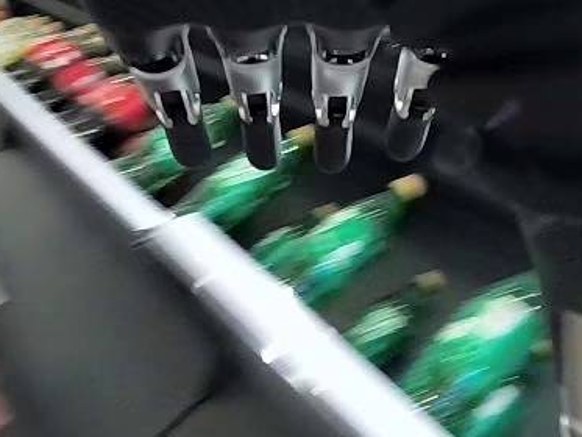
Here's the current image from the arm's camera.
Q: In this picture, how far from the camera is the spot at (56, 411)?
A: 17.5 in
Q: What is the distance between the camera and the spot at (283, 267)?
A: 19.8 in
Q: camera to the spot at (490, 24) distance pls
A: 2.1 in
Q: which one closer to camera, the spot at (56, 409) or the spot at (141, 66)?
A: The spot at (141, 66)
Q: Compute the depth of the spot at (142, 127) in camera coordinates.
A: 30.1 in
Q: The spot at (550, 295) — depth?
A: 2.4 in
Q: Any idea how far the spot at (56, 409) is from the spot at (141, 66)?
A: 16.5 in
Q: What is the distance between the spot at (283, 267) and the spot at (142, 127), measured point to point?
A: 15.1 in
